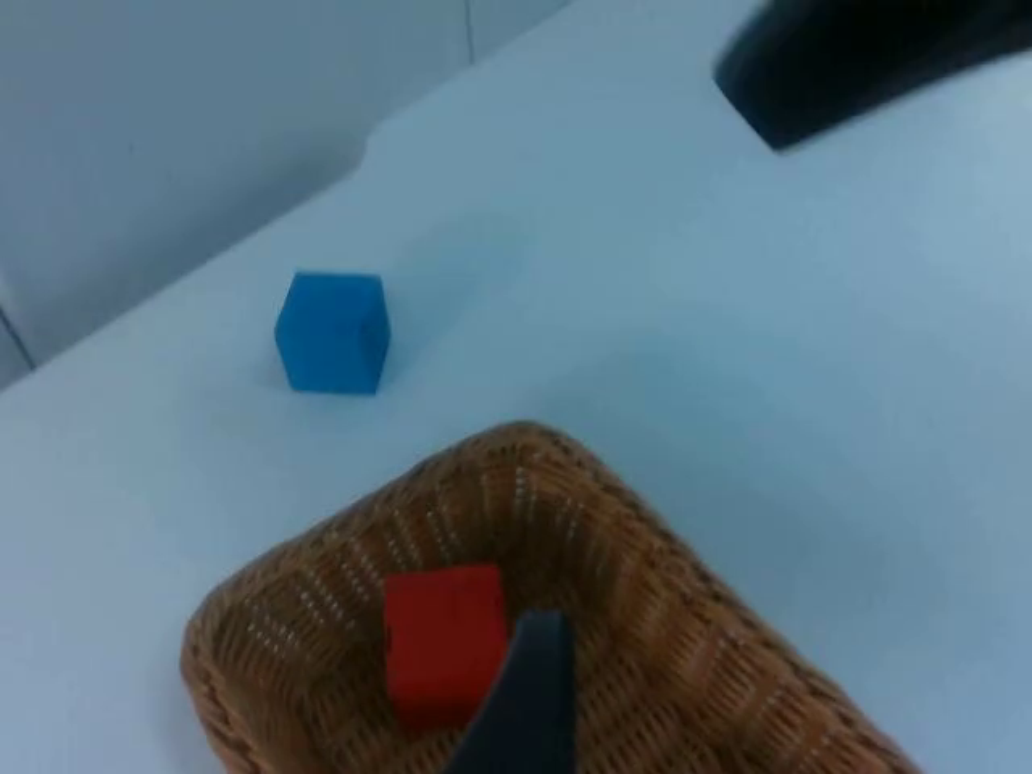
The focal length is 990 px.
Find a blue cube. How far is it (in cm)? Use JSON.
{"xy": [334, 334], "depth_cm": 54.0}
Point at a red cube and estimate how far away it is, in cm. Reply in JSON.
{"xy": [439, 644], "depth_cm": 40.2}
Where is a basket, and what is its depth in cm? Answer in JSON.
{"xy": [678, 582], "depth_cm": 42.1}
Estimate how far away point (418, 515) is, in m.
0.456
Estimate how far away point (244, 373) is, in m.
0.594
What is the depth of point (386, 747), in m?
0.429
